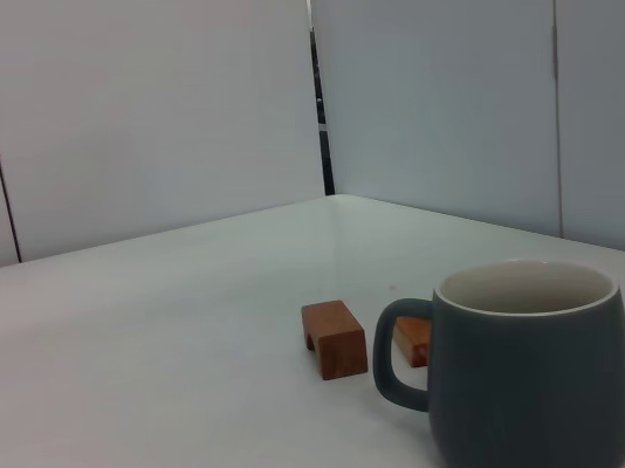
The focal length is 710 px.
**Question:** Which is farther from the spot the photo was taken from, the spot at (132, 85) or the spot at (126, 341)? Answer in a sentence.
**Answer:** Of the spot at (132, 85) and the spot at (126, 341), the one with the larger depth is the spot at (132, 85).

**Question:** what depth is the spot at (371, 187) at
(in cm) A rough figure will do. Answer in a sentence.
**Answer:** In this image, the depth of the spot at (371, 187) is roughly 97 cm.

**Question:** Measure the spot at (371, 187) to the spot at (132, 85), straight line. (in cm) A rough figure will do. Reply in plain English.
**Answer:** Straight-line distance, the spot at (371, 187) to the spot at (132, 85): 33 cm.

**Question:** distance camera the spot at (541, 149)
(in cm) A rough figure will do. Answer in a sentence.
**Answer:** The spot at (541, 149) appears at a camera distance of 70 cm.

**Question:** What's the depth of the spot at (19, 404) in this frame in cm? A rough figure will do. Answer in a sentence.
**Answer:** The estimated depth of the spot at (19, 404) from the camera is 46 cm.

**Question:** What's the 3D distance the spot at (352, 188) to the spot at (482, 291) in cm? A rough figure will do. Answer in a sentence.
**Answer:** Measured in 3D, the distance from the spot at (352, 188) to the spot at (482, 291) is 67 cm.

